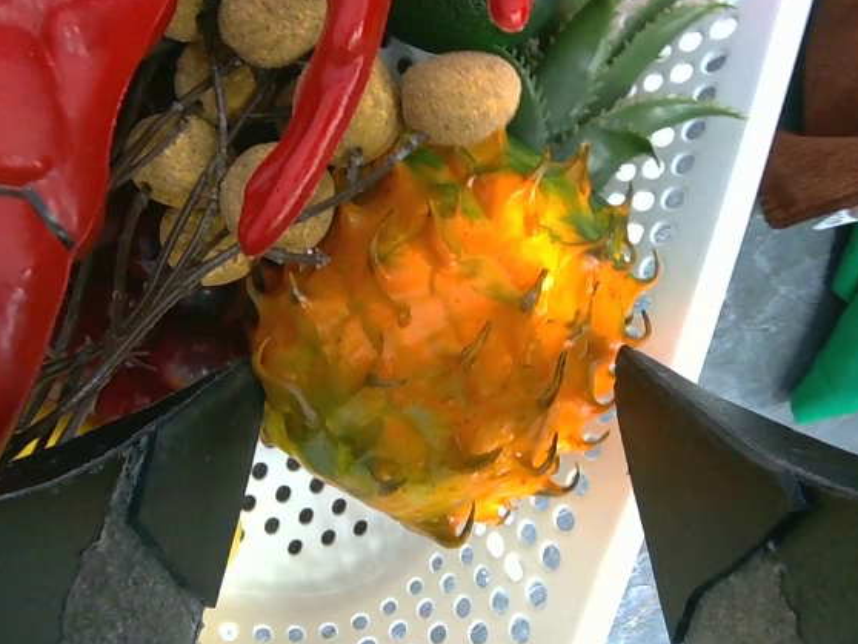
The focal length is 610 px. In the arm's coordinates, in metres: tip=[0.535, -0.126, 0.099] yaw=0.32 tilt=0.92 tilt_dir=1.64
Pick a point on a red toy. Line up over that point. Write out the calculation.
Red toy: pixel (56, 5)
Where the gripper would land: (438, 368)
Gap right in the picture ≈ -0.070 m
Gap up in the picture ≈ 0.059 m
Picture right, in the arm's axes = (cos(yaw), sin(yaw)) = (cos(0.32), sin(0.32)) = (0.949, 0.315)
Picture up, in the arm's axes = (-sin(yaw), cos(yaw)) = (-0.315, 0.949)
Move = gap right × picture right + gap up × picture up = -0.070 × (0.949, 0.315) + 0.059 × (-0.315, 0.949) = (-0.085, 0.034) m
Goal = tip + move = (0.535, -0.126) + (-0.085, 0.034) = (0.450, -0.092) m
Length of the move = √((-0.085)² + 0.034²) = 0.092 m
Already lined up (within 0.02 m)? 0.092 ≥ 0.02, so no
